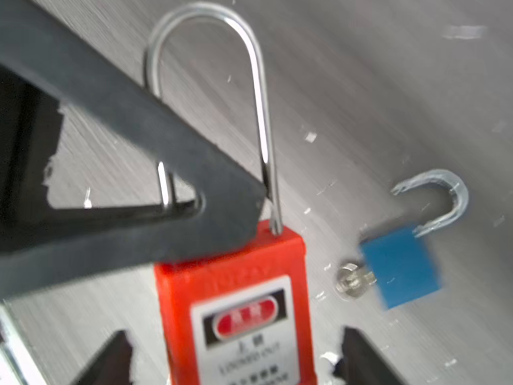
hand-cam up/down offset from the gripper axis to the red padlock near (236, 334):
0.011 m up
